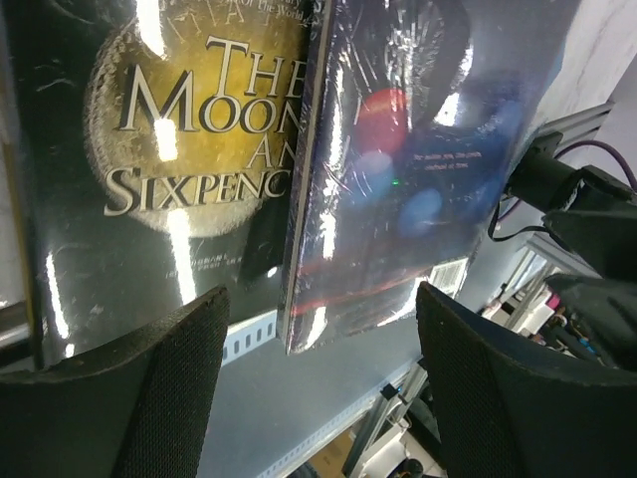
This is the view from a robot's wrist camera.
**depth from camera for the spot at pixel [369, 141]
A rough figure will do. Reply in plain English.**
The spot at pixel [369, 141] lies at roughly 7 in from the camera.

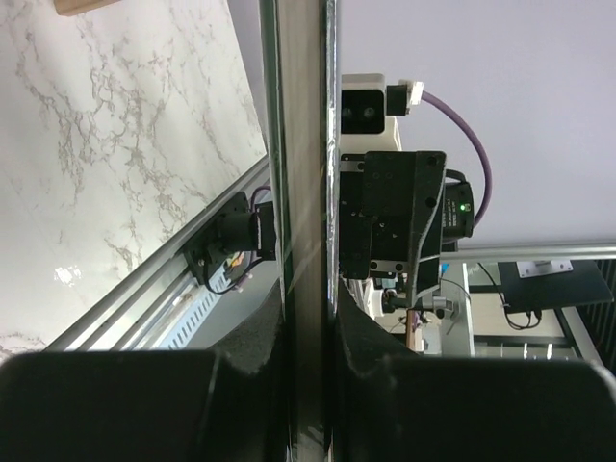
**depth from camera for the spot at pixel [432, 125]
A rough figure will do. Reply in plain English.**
The spot at pixel [432, 125] lies at roughly 30 in from the camera.

